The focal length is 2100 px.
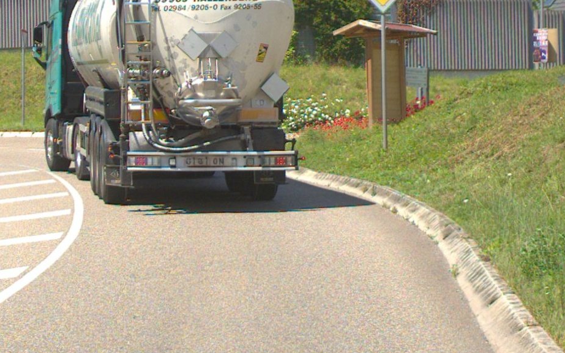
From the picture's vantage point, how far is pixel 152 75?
90.1 feet

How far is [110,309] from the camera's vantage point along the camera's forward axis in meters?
16.1

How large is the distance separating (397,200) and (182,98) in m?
3.72

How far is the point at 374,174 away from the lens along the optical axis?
34.3m

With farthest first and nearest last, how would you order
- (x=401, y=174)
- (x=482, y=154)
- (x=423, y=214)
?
1. (x=401, y=174)
2. (x=482, y=154)
3. (x=423, y=214)

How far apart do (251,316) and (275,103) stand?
1256 cm

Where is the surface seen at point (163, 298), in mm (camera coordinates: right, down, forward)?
(-956, 982, 16917)

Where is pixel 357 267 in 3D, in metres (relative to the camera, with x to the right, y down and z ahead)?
(0.71, 0.85, 19.94)

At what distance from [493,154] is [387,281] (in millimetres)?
12628

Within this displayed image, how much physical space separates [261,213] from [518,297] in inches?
512

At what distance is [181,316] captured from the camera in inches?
615

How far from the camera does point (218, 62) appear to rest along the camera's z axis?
89.1 ft

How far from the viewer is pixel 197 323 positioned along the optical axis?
15085 mm

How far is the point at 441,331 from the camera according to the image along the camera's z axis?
14681mm

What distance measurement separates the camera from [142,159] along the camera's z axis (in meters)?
27.1

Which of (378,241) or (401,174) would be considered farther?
(401,174)

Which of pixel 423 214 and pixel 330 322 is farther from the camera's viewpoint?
pixel 423 214

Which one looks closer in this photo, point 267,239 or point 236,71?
point 267,239

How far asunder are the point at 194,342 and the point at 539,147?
574 inches

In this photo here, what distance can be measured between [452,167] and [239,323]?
1657cm

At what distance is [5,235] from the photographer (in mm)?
24310

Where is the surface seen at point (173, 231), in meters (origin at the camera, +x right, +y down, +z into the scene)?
(-1.30, 0.66, 25.07)

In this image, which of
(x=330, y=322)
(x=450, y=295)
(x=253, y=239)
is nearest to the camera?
(x=330, y=322)
